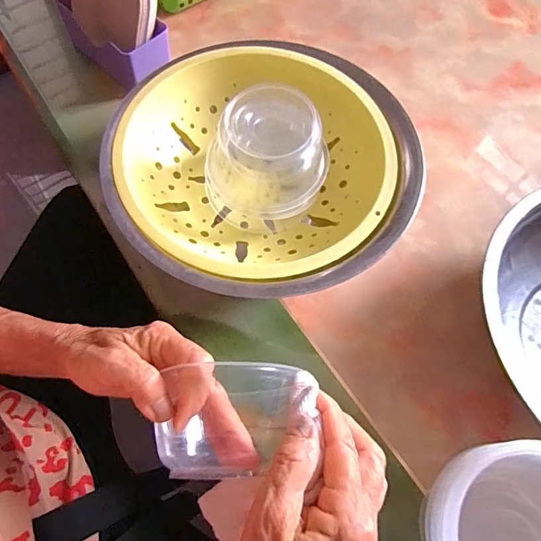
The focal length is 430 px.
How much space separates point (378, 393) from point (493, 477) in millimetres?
92

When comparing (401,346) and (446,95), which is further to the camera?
(446,95)

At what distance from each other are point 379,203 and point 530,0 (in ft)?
1.45

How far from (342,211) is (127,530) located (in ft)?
1.16

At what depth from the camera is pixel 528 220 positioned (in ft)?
1.31

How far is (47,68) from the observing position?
75.2cm

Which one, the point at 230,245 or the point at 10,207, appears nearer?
the point at 230,245

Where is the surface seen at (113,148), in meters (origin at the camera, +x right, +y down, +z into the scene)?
(-0.148, -0.114, 0.374)

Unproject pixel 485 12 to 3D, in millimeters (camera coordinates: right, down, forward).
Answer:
(271, -338, 595)

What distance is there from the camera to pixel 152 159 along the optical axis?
16.75 inches

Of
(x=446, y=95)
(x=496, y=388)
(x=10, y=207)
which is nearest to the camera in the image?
(x=496, y=388)

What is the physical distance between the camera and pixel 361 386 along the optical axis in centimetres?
38.4

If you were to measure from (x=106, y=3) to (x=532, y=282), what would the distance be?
576 mm

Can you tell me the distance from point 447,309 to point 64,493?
376 mm

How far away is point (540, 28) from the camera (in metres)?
0.59

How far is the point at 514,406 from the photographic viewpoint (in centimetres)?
38.3

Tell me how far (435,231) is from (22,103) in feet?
4.21

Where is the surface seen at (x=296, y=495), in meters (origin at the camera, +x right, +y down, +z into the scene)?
(0.011, 0.116, 0.230)

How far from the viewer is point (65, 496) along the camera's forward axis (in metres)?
0.35

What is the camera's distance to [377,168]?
42.7cm

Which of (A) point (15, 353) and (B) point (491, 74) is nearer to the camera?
(A) point (15, 353)

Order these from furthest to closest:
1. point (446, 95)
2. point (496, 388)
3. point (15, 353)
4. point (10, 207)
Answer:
point (10, 207)
point (446, 95)
point (496, 388)
point (15, 353)

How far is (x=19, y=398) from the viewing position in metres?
0.40
